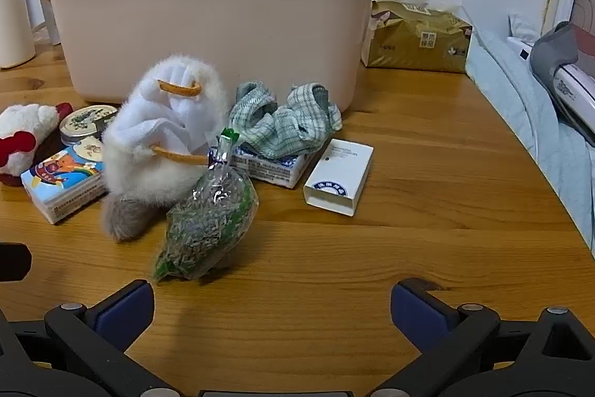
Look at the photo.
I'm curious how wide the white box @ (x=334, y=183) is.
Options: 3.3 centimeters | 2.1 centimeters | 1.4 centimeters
3.3 centimeters
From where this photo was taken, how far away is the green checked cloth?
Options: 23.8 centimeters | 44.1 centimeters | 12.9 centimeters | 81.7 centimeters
23.8 centimeters
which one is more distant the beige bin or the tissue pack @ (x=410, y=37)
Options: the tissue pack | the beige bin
the tissue pack
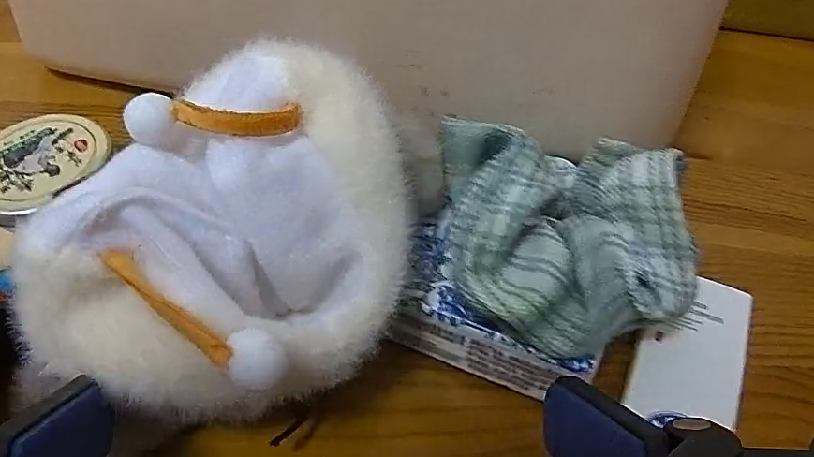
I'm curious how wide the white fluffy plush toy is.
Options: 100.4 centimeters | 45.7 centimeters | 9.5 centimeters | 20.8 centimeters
9.5 centimeters
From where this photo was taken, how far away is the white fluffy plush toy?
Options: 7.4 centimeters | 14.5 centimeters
14.5 centimeters
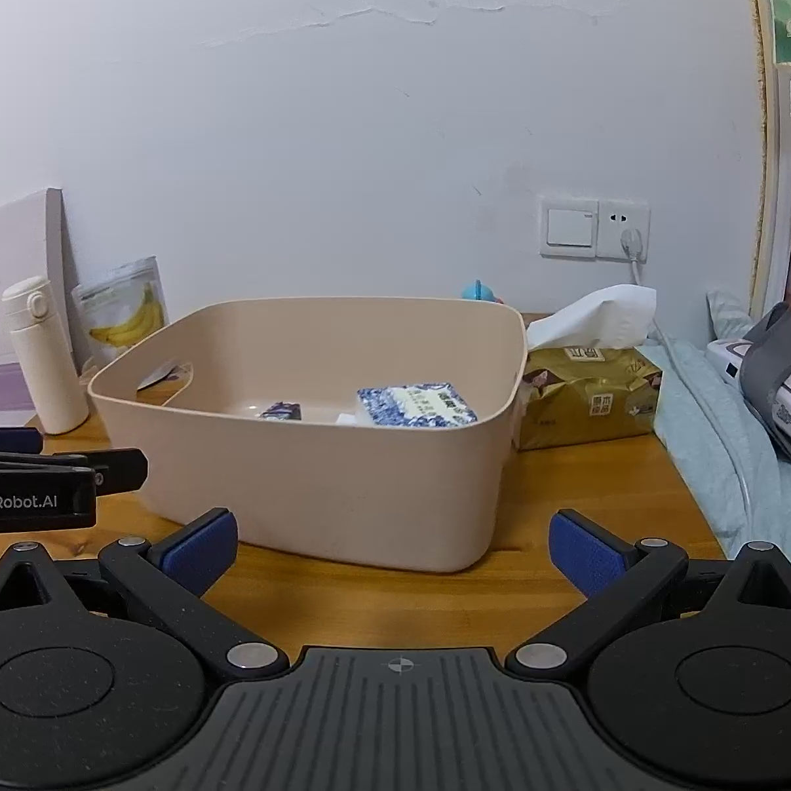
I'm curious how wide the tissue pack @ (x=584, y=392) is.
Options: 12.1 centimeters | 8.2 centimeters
8.2 centimeters
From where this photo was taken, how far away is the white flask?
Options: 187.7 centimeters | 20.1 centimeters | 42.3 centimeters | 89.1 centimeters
42.3 centimeters
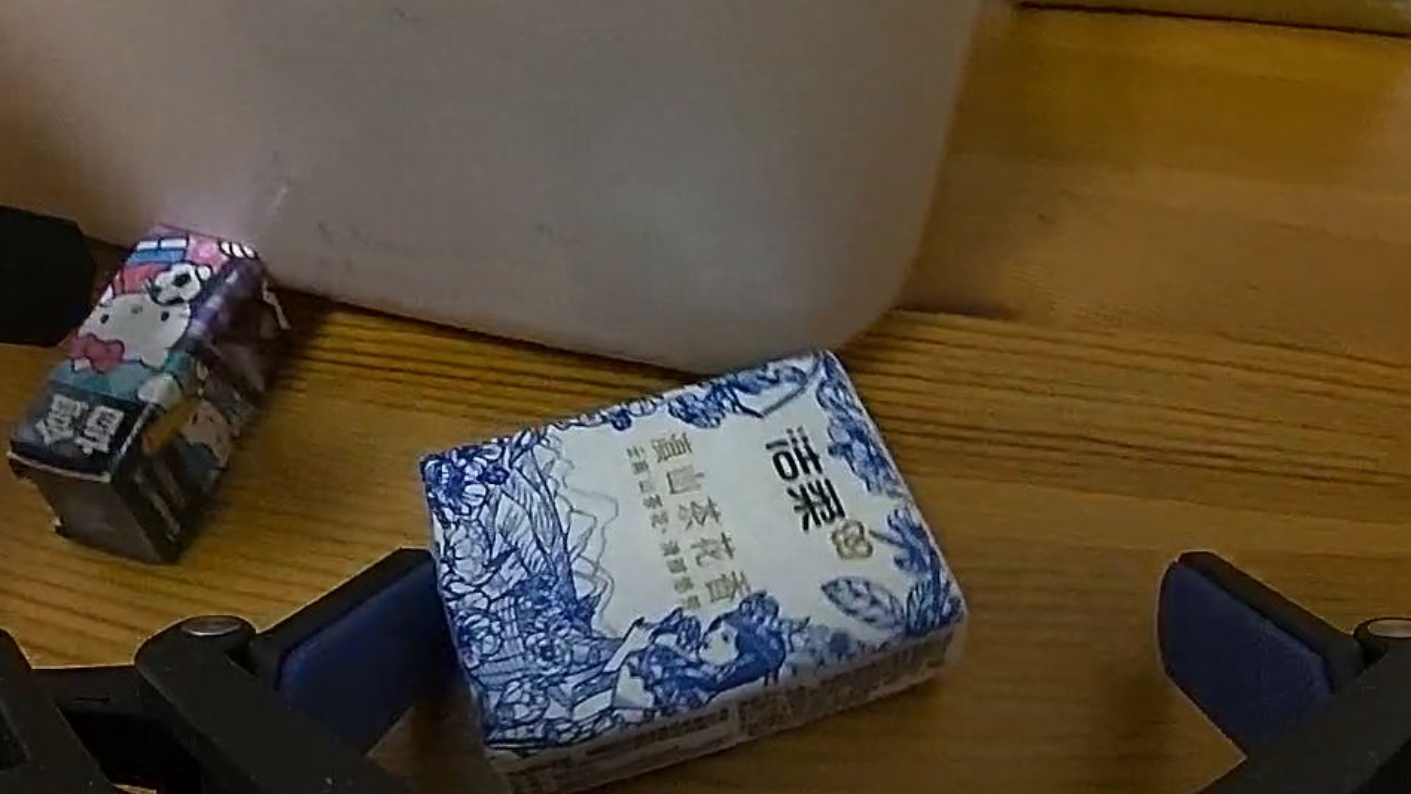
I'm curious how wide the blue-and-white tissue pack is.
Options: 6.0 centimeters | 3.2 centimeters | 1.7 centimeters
6.0 centimeters
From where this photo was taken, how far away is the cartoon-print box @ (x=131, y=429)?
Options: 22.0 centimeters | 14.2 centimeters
14.2 centimeters
